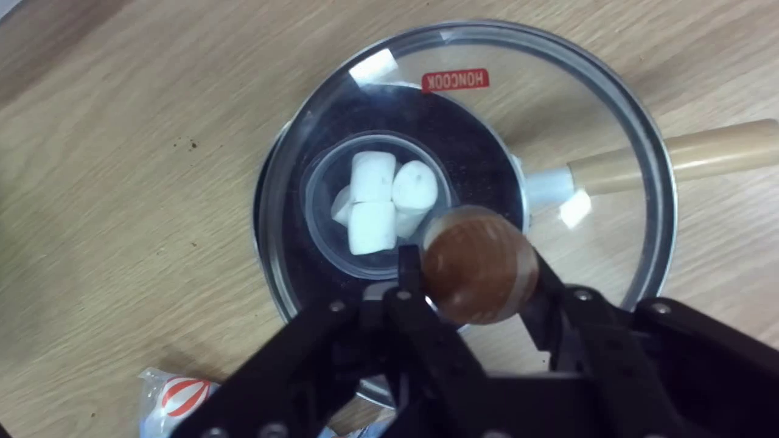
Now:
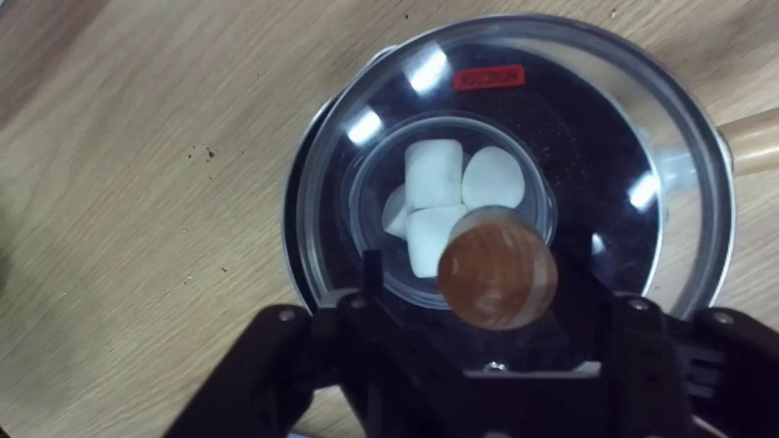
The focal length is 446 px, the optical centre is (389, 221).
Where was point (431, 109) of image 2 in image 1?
[374, 128]
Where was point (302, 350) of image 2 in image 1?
on the gripper
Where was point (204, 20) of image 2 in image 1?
[200, 35]
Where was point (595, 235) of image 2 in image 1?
hidden
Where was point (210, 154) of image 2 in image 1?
[193, 145]
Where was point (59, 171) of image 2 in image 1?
[55, 147]
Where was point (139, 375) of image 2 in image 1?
[105, 333]
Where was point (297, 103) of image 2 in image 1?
[272, 111]
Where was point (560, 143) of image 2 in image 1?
[461, 161]
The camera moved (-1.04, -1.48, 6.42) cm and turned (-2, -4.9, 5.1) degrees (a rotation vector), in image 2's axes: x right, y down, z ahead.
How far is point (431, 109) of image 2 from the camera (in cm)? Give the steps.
Match in image 1: (374, 128)
Lens distortion: small
With the camera's turn undone = (374, 128) rotated by (2, 4.9, -5.1) degrees = (403, 112)
Parallax in x = 403 − 431 = -28 px
Pixels from centre = 403 − 389 = 14 px
Depth = (focal length × move right − pixels from centre × move ahead) / parallax = (446 × (-1.04) − 14 × 6.42) / (-28) = (-463.84 − 89.88) / (-28) = -553.72 / (-28) = 19.8 cm
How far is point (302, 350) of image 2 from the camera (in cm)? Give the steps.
Match in image 1: it moves with the camera, so can't triangulate
Depth by eye ≈ 11.1 cm
